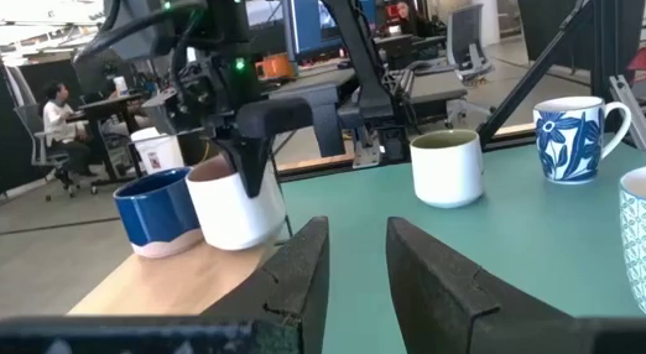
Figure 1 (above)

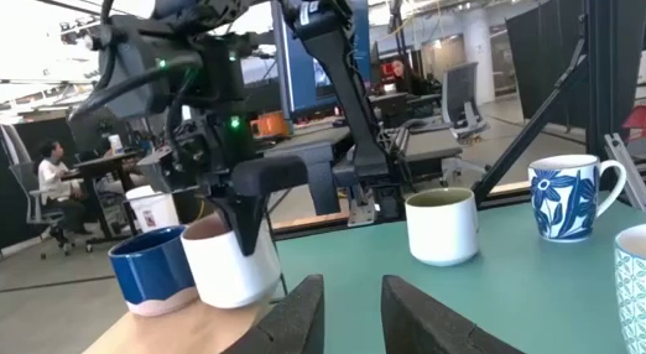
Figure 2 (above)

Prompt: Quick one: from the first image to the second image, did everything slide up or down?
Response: Down.

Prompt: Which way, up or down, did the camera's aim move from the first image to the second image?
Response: Up.

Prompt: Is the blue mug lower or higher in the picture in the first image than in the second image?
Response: Higher.

